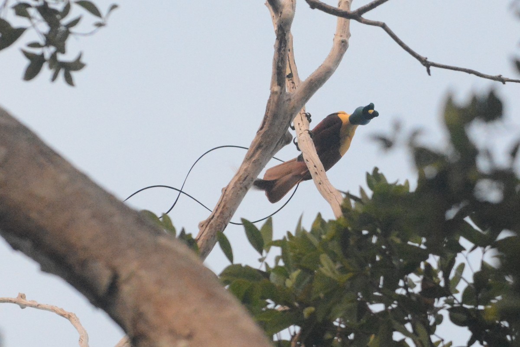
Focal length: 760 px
In this picture, how far from the camera is the bird seen at column 325, row 148? (Unit: metres) Number only. 1.6
Which has more distance from the camera: the spot at column 302, row 135 or the spot at column 329, row 144? spot at column 329, row 144
How far do you reckon the spot at column 302, row 135 is from the bird seen at column 325, row 148? (Unit: metres) Number only. 0.3
What distance is the spot at column 37, row 215 from the camera at? (Unit: metres) Number only. 0.6
